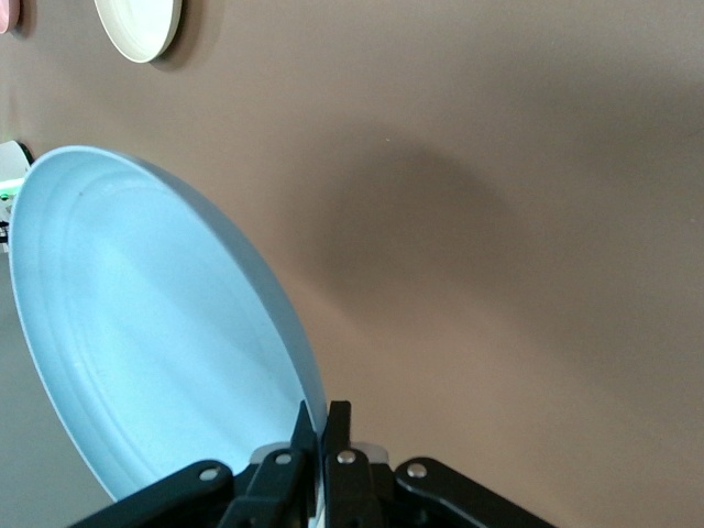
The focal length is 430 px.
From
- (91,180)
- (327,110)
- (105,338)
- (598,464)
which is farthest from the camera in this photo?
(327,110)

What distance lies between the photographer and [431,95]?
36.7 cm

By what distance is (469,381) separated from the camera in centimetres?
42.6

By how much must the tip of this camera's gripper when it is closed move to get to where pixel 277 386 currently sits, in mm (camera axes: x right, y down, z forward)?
(-20, -11, 8)

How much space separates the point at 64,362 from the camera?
8.56 inches

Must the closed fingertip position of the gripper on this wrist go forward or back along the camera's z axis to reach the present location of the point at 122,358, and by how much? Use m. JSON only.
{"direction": "forward", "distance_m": 0.053}

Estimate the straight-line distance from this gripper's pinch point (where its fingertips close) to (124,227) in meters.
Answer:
0.113

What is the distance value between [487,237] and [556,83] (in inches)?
5.09

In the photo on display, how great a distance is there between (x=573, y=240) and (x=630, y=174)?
61 millimetres

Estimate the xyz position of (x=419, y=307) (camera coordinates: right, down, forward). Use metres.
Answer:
(0.067, 0.043, 0.438)

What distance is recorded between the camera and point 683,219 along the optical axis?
283 mm

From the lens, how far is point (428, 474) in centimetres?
10.6

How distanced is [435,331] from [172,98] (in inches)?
19.16

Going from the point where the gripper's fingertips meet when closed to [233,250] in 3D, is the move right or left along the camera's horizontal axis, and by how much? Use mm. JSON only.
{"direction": "left", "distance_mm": 26}

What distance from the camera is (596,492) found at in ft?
1.231

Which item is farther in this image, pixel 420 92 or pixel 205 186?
pixel 205 186

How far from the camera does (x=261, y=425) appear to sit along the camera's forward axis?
18.8 cm

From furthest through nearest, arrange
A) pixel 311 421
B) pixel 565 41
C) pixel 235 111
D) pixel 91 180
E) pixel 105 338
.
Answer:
pixel 235 111 > pixel 565 41 > pixel 105 338 > pixel 91 180 > pixel 311 421

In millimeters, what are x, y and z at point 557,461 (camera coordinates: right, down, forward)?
(187, 181, 391)

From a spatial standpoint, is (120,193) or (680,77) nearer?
(120,193)

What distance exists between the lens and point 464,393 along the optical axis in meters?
0.433

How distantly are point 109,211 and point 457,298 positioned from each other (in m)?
0.313

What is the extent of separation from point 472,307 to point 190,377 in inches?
10.73

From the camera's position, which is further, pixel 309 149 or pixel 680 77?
pixel 309 149

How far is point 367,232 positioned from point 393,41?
7.18 inches

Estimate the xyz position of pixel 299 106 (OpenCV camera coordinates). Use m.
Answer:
(-0.060, -0.173, 0.461)

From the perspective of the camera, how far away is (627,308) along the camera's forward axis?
1.047 ft
